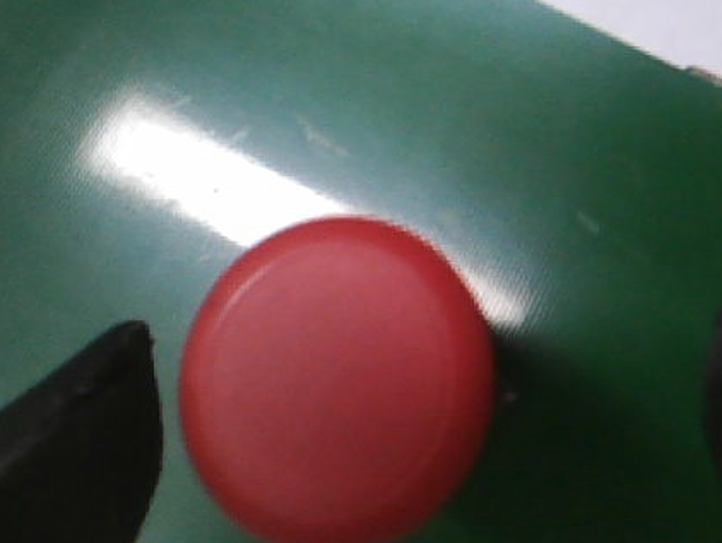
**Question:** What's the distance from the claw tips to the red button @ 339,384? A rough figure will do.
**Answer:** 0.02 m

